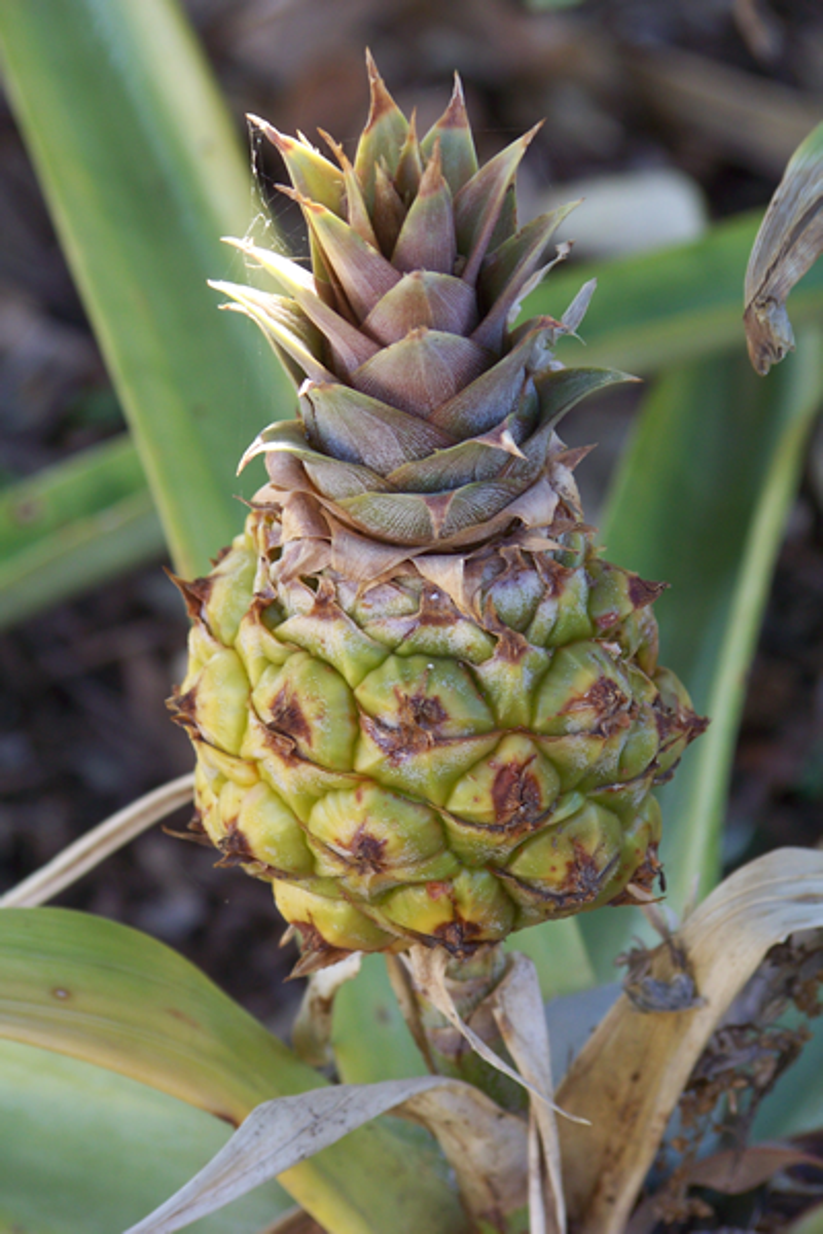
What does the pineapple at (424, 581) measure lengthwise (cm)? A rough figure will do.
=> 18 cm
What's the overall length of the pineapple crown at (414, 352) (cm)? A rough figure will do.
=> 11 cm
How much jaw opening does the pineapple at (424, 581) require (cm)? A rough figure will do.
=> 10 cm
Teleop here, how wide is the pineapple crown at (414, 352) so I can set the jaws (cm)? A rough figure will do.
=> 7 cm
